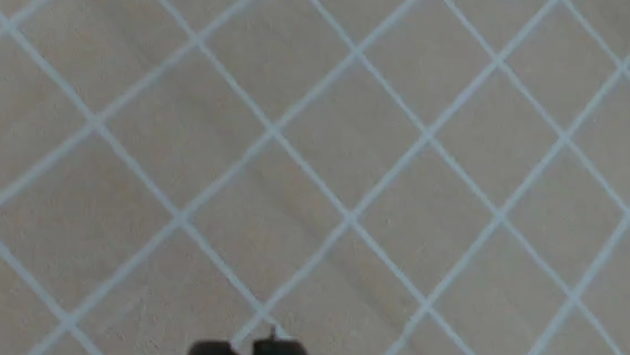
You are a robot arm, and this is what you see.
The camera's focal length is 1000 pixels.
Pixel [583, 247] appears at a camera distance of 37.8 cm.
Pixel [331, 32] appears at a camera distance of 34.7 cm.
Pixel [594, 102] sits 39.9 cm from the camera.
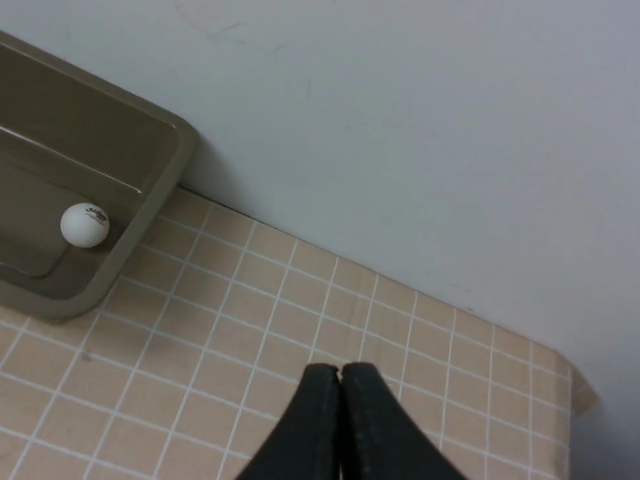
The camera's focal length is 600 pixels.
Pixel [573, 277] appears at a camera distance of 58.4 cm.
Pixel [595, 419] appears at a camera distance of 77.4 cm.
Pixel [176, 45] sits 49.7 cm from the camera.
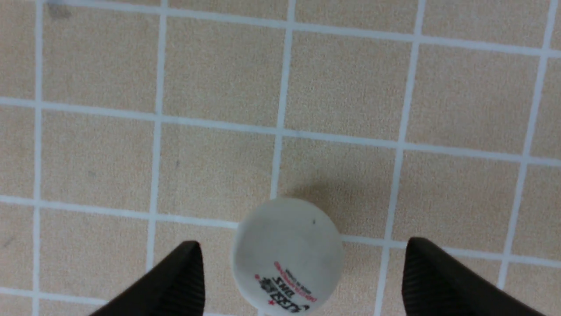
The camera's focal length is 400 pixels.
Pixel [147, 121] appears at a camera distance of 15.7 cm.
Pixel [89, 126] appears at a camera distance of 15.8 cm.
Pixel [296, 149] sits 15.7 cm from the camera.
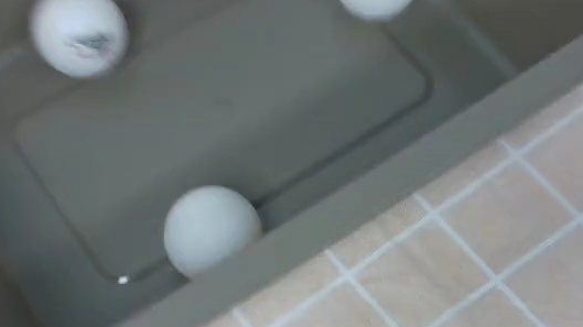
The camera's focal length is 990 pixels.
Pixel [270, 143] appears at a camera distance of 44.5 cm.
Pixel [467, 77] appears at a camera distance of 46.5 cm.
Pixel [46, 180] sits 43.6 cm from the camera.
